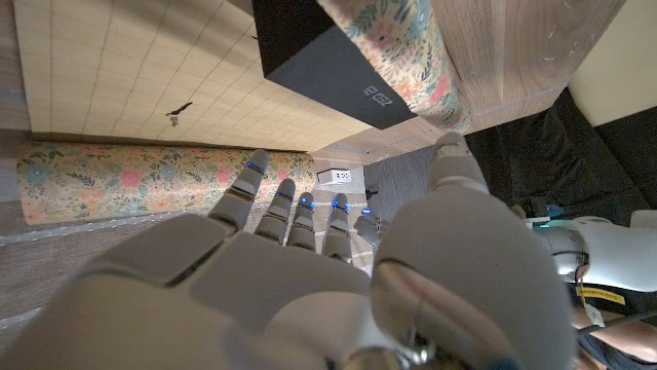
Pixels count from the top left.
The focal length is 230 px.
| range to the spot at pixel (174, 196) | 381 mm |
| 3D distance between the spot at pixel (195, 257) and the spot at pixel (174, 196) | 390 mm |
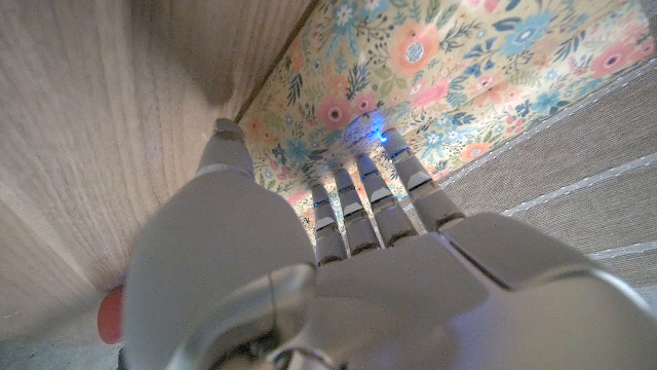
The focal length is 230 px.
| range to the spot at pixel (183, 138) | 164 mm |
| 3D distance between the spot at pixel (274, 17) and the spot at pixel (138, 105) | 88 mm |
